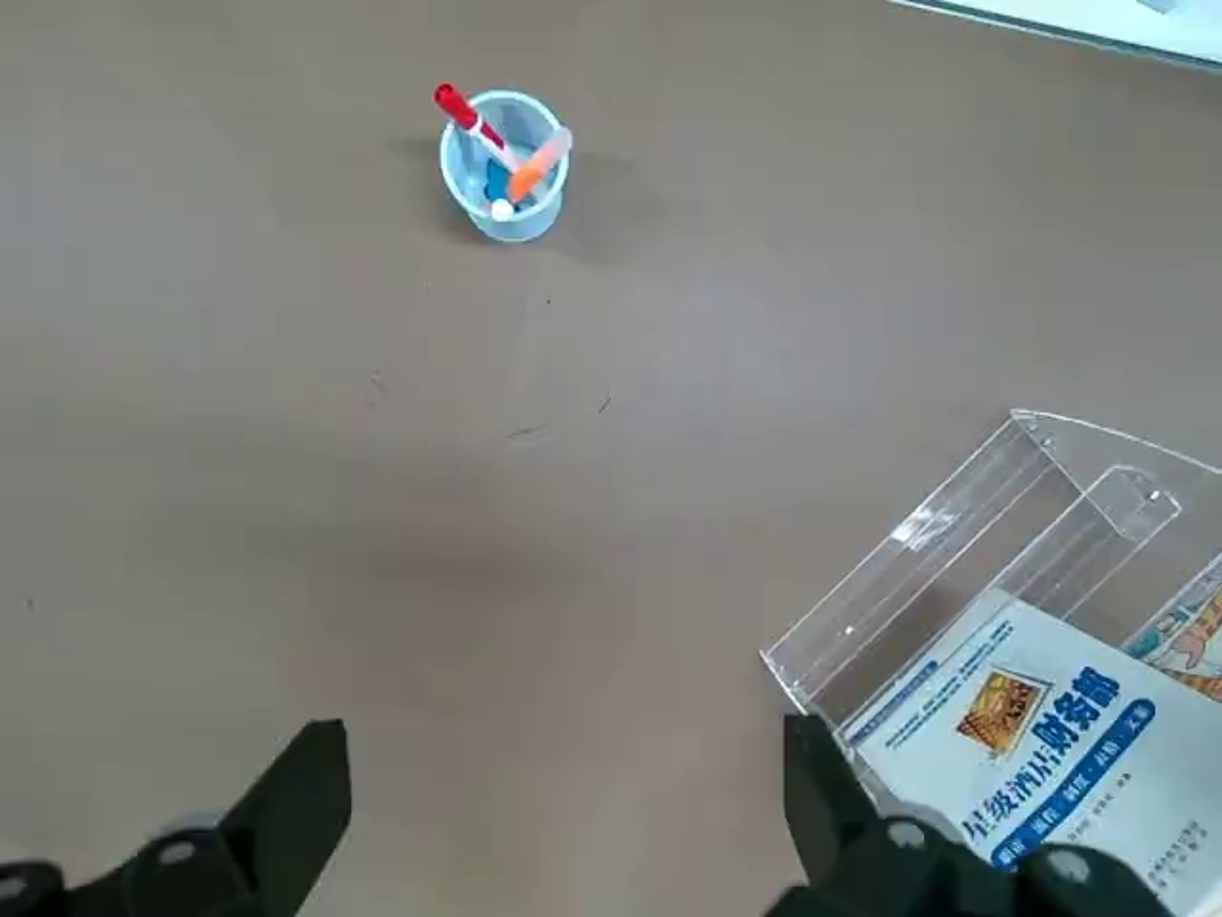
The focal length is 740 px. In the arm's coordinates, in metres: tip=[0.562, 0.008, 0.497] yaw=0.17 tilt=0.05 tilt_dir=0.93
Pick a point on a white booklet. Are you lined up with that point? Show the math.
White booklet: pixel (1028, 730)
Where the gripper would land: (586, 478)
Gap right in the image ≈ 0.288 m
Gap up in the image ≈ -0.151 m
Image right, in the arm's axes = (cos(yaw), sin(yaw)) = (cos(0.17), sin(0.17)) = (0.986, 0.169)
Image up, in the arm's axes = (-sin(yaw), cos(yaw)) = (-0.169, 0.986)
Move = gap right × image right + gap up × image up = 0.288 × (0.986, 0.169) + (-0.151) × (-0.169, 0.986) = (0.309, -0.100) m
New position = tip + move = (0.562, 0.008) + (0.309, -0.100) = (0.871, -0.092) m
Length of the move = √(0.309² + (-0.100)²) = 0.325 m
Lined up (within 0.02 m)? 0.325 ≥ 0.02, so no
